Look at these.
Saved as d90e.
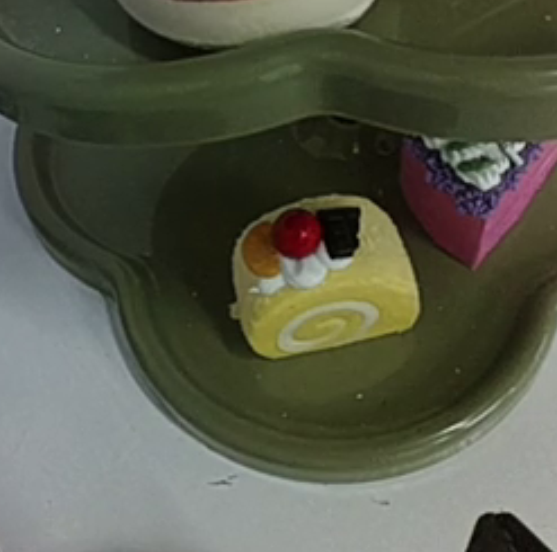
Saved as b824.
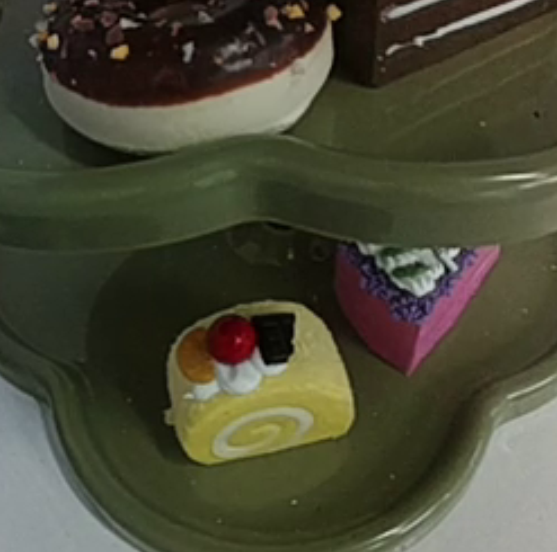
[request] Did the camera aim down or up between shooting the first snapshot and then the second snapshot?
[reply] Up
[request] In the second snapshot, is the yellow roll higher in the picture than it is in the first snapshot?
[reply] No
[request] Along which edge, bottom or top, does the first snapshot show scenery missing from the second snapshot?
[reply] Bottom
